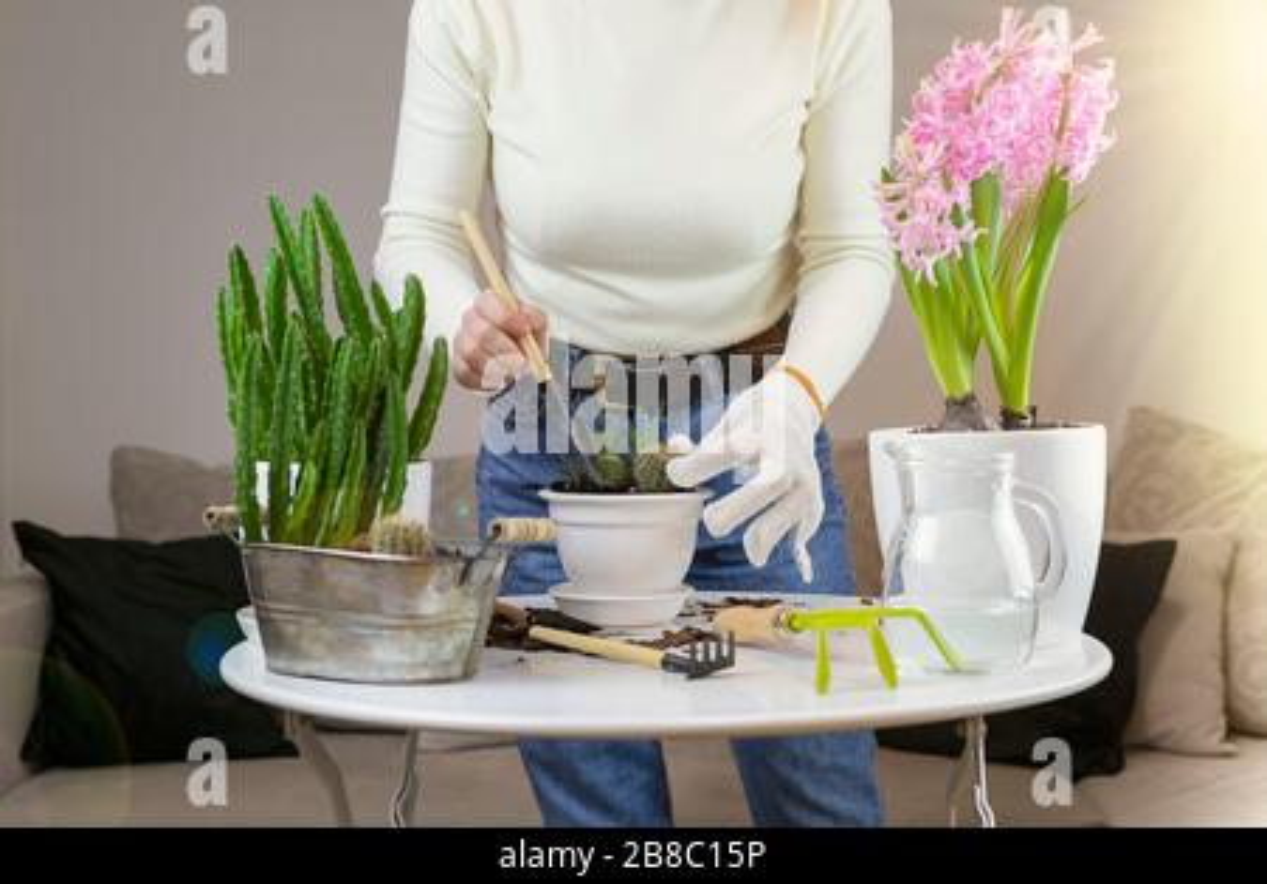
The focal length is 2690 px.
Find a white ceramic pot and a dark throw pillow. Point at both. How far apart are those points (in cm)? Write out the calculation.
White ceramic pot: at (1040, 468), depth ≈ 245.3 cm
Dark throw pillow: at (1093, 705), depth ≈ 374.3 cm
Gap across the image ≈ 43.5 cm
Depth gap = 374.3 − 245.3 = 129.0 cm
Distance = √(gap across the image² + depth gap²) = √(43.5² + 129.0²) = 136.1 cm
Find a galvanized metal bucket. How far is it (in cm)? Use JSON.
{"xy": [373, 612], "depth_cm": 209.0}
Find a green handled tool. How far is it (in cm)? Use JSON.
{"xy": [826, 626], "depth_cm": 214.3}
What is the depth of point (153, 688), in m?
3.798
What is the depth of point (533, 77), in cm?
266.6
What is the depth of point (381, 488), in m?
2.203
